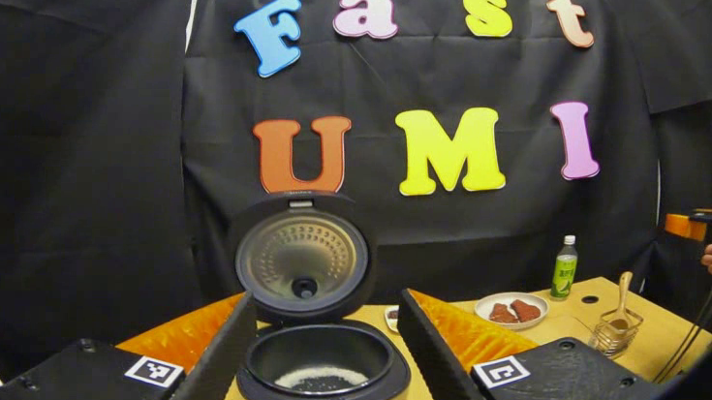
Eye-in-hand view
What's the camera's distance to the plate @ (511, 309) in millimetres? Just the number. 735
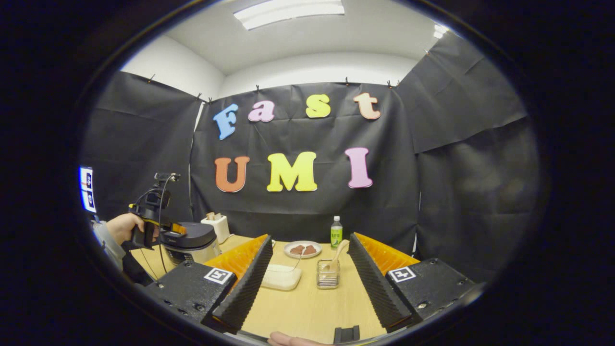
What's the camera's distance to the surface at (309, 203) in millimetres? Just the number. 1054
